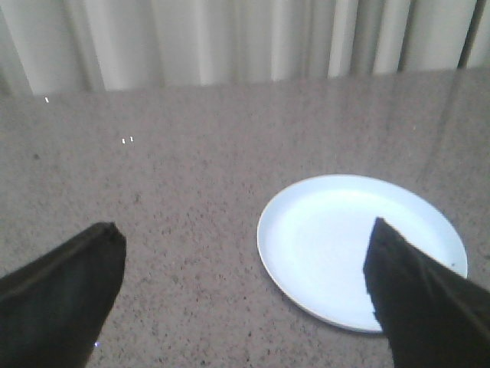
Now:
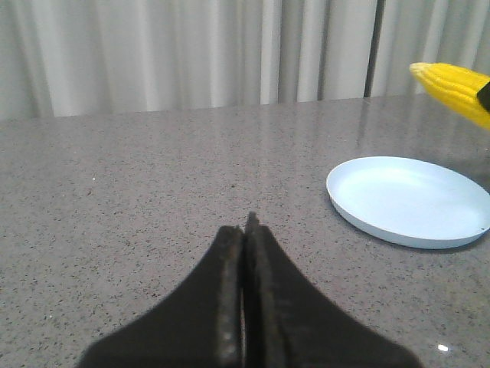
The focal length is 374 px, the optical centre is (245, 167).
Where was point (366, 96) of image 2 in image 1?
[460, 68]
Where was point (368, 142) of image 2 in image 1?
[465, 144]
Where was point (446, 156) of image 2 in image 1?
out of view
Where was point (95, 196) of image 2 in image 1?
[142, 208]
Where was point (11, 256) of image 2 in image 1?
hidden
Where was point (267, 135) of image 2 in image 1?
[337, 126]
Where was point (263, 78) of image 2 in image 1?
[335, 46]
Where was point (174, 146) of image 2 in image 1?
[229, 139]
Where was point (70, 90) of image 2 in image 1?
[120, 62]
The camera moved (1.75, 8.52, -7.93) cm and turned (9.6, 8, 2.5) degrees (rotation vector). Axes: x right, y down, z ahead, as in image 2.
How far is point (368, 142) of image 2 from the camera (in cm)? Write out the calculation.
In image 1: (465, 144)
Lens distortion: small
Corrected for the turn = (465, 144) rotated by (-9.6, -8, -2.5) degrees = (400, 198)
Parallax in y = 198 - 142 = 56 px
Pixels from centre = 198 - 167 = 31 px
Depth = (focal length * move down - pixels from centre * move ahead) / parallax = (374 * 8.52 - 31 * (-7.93)) / 56 = (3186.48 - (-245.83)) / 56 = 3432.31 / 56 = 61.3 cm
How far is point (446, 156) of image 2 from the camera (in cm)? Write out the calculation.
In image 1: out of view, so can't triangulate
Depth by eye ~ 57.2 cm
